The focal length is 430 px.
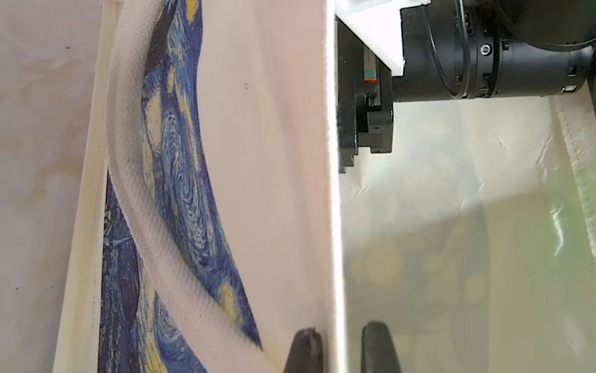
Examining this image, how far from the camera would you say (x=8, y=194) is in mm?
382

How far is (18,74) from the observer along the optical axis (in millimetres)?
404

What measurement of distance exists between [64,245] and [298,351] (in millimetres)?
343

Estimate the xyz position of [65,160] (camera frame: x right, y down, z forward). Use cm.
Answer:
(-20.0, -2.4, 39.0)

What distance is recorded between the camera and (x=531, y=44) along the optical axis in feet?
0.618

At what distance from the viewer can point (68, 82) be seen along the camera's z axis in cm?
40.6

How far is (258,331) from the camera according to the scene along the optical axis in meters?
0.127

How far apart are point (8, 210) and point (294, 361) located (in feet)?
1.229

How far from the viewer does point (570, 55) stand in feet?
0.645

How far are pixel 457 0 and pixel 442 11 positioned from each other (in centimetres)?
1.6

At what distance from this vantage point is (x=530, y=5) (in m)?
0.170

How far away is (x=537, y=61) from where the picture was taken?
0.657ft

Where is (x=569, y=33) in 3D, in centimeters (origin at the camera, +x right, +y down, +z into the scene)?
(12.0, -6.3, 17.3)

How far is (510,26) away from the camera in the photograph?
0.611 feet

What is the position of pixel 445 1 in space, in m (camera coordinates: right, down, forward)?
(0.074, -0.086, 0.199)

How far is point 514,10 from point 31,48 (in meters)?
0.420
